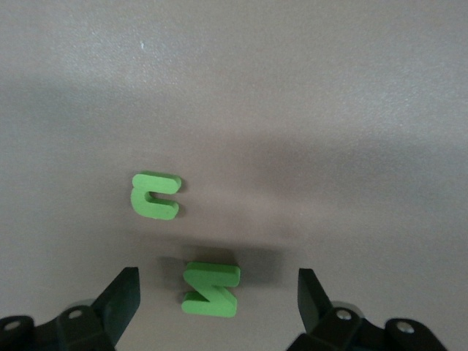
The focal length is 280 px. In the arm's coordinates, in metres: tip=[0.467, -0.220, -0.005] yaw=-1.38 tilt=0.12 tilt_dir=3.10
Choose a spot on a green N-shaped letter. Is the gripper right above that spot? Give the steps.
Green N-shaped letter: at (212, 300)
Spot straight below the gripper: (218, 285)
Error right in the image ≈ -0.003 m
Error up in the image ≈ -0.006 m
Image right, in the arm's axes = (cos(yaw), sin(yaw)) = (cos(-1.38), sin(-1.38)) = (0.190, -0.982)
Image up, in the arm's axes = (-sin(yaw), cos(yaw)) = (0.982, 0.190)
Move = error right · image right + error up · image up = -0.003 · (0.190, -0.982) + (-0.006) · (0.982, 0.190) = (-0.006, 0.002) m
Target = tip + move = (0.467, -0.220) + (-0.006, 0.002) = (0.461, -0.218) m
Distance to move = √((-0.006)² + 0.002²) = 0.006 m
Lined up (within 0.02 m)? 0.006 < 0.02, so yes
